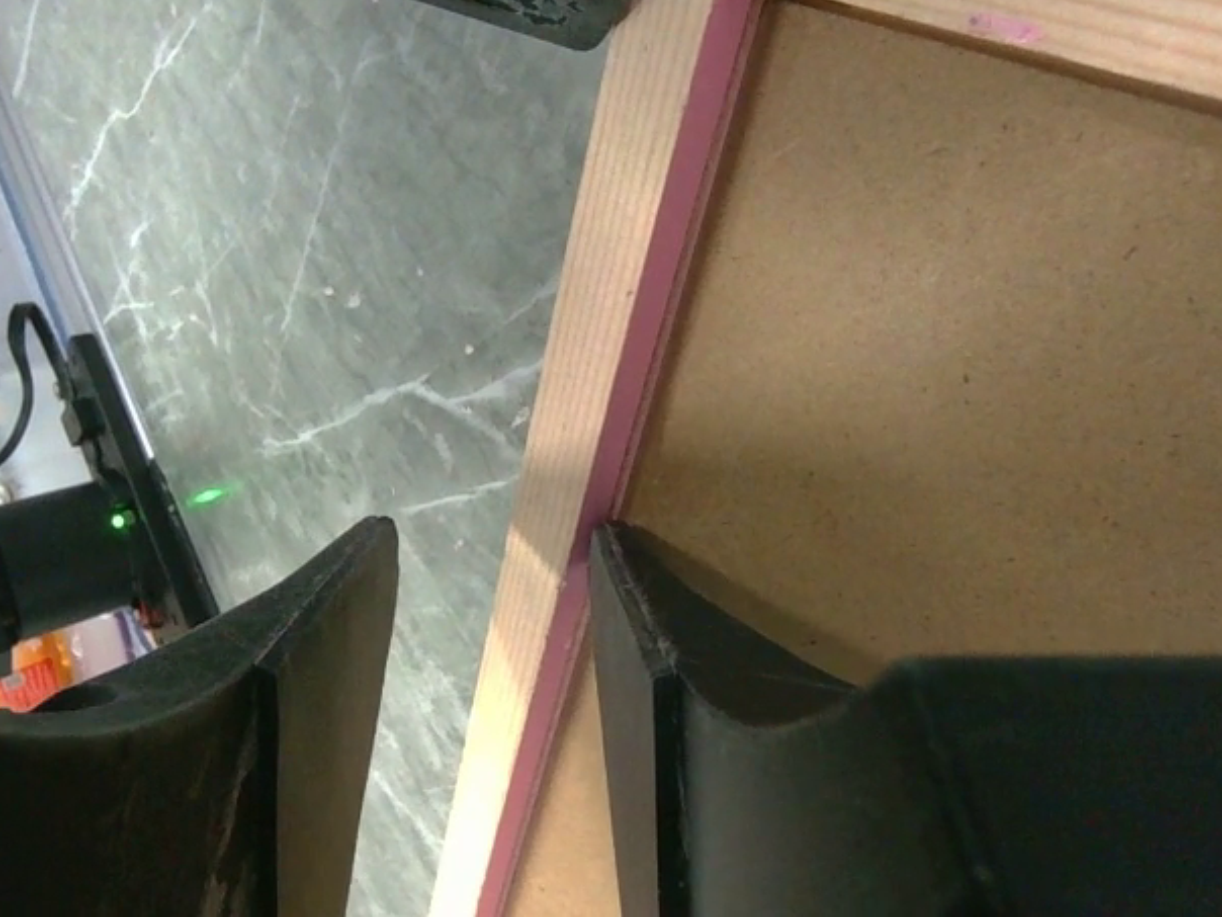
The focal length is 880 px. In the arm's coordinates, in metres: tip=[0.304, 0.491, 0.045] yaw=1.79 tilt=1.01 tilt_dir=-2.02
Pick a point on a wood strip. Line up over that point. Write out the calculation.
Wood strip: at (670, 77)
Going straight down, the gripper lands at: (528, 525)
Gap right in the image ≈ 0.028 m
Gap up in the image ≈ 0.072 m
Image right, in the arm's axes = (cos(yaw), sin(yaw)) = (cos(1.79), sin(1.79)) = (-0.217, 0.976)
Image up, in the arm's axes = (-sin(yaw), cos(yaw)) = (-0.976, -0.217)
Move = gap right × image right + gap up × image up = 0.028 × (-0.217, 0.976) + 0.072 × (-0.976, -0.217) = (-0.076, 0.012) m
New position = tip + move = (0.304, 0.491) + (-0.076, 0.012) = (0.228, 0.503) m
Distance to move = √((-0.076)² + 0.012²) = 0.077 m
Already lined up (within 0.02 m)? 0.077 ≥ 0.02, so no
